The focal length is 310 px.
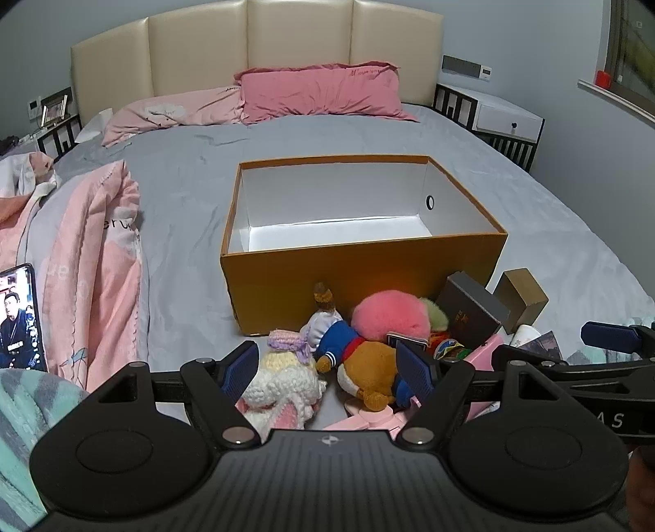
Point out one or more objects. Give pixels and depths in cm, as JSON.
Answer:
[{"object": "orange box", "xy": [360, 262], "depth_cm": 27.4}]

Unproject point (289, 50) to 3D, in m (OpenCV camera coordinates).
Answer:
(-0.168, -0.967, 1.068)

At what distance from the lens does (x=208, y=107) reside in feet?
3.190

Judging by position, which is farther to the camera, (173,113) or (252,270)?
(173,113)

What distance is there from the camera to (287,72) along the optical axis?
1.065 metres

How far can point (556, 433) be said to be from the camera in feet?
0.160

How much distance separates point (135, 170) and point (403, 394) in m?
0.807

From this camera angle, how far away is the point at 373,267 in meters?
0.282

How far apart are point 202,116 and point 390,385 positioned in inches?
43.37

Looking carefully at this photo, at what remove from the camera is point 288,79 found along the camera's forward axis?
105.0cm

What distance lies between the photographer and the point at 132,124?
0.918m

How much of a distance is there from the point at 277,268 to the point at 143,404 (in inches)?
7.94

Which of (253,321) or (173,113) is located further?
(173,113)

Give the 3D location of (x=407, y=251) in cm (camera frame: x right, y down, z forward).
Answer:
(7.3, -2.0, 27.6)

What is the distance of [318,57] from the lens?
1110mm

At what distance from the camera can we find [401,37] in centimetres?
105.1

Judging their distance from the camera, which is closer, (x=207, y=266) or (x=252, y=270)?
(x=252, y=270)

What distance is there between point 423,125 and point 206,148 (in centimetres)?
74.6
